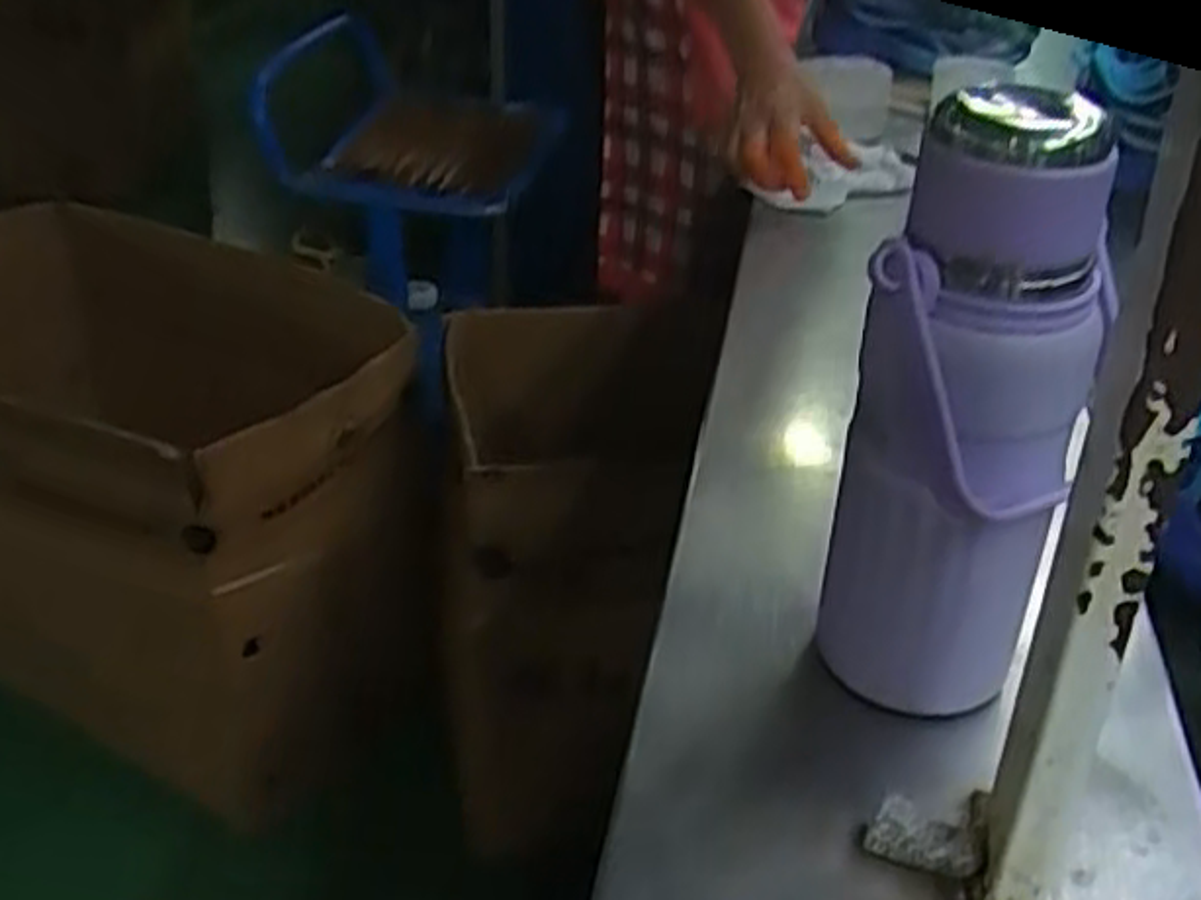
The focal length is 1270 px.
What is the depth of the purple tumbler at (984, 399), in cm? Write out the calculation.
Edge pixels: (1021, 85), (927, 716)
True size ≈ 26.2 cm
Apparent size = √((1021 − 927)² + (716 − 85)²) = 638 px
Depth = focal length × true size / apparent size = 1270 × 26.2 / 638 = 52.2 cm
